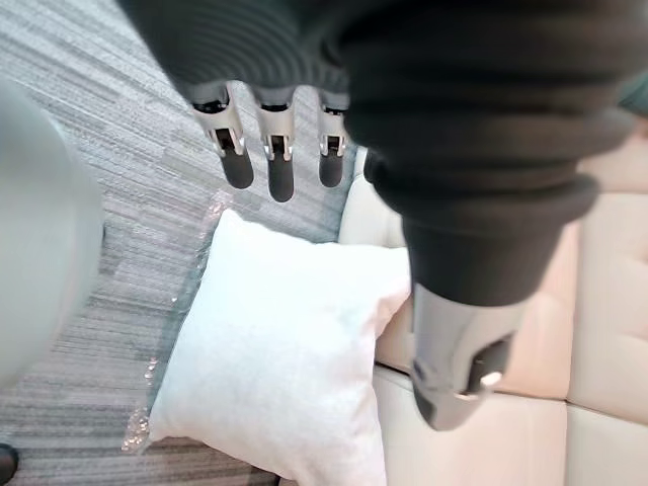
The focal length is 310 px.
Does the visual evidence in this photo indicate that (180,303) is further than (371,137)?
Yes

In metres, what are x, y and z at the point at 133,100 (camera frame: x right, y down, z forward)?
(-0.353, -0.268, 0.550)

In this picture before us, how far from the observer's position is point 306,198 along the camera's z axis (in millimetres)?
761

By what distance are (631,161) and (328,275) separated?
3.205 ft

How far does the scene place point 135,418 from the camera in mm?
514

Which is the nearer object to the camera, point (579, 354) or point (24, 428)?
point (24, 428)

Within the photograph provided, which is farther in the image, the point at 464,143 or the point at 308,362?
the point at 308,362

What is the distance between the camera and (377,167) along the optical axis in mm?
67

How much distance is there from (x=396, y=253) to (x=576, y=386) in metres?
0.633

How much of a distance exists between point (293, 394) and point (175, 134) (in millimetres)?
512

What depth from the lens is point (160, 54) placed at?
0.078 metres

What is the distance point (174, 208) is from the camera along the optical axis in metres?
0.575

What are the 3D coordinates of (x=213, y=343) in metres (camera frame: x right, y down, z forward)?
(-0.191, 0.147, 0.495)

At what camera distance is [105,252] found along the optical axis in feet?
1.666

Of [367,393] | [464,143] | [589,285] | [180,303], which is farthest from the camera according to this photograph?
[589,285]

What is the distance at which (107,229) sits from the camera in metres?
0.513

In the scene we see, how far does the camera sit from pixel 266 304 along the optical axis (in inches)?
18.92

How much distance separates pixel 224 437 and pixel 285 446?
11.1 cm

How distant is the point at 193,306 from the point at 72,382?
19.8cm

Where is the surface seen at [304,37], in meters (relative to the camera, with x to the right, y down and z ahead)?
(-0.006, -0.043, 0.062)

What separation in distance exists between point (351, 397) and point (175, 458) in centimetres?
38.0

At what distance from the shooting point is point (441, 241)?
0.068m

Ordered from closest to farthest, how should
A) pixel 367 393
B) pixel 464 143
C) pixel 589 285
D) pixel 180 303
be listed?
1. pixel 464 143
2. pixel 367 393
3. pixel 180 303
4. pixel 589 285
